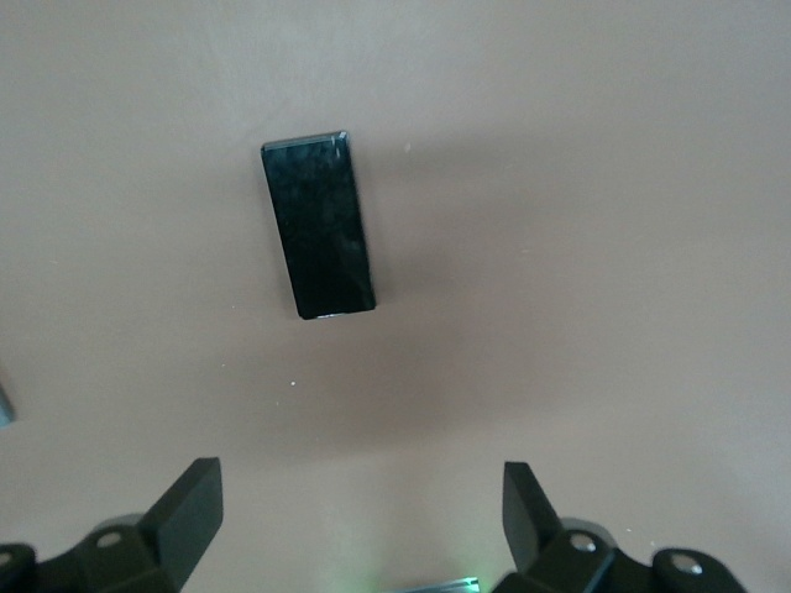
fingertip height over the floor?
roughly 28.8 cm
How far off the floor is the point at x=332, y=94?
roughly 0.0 cm
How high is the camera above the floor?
roughly 41.8 cm
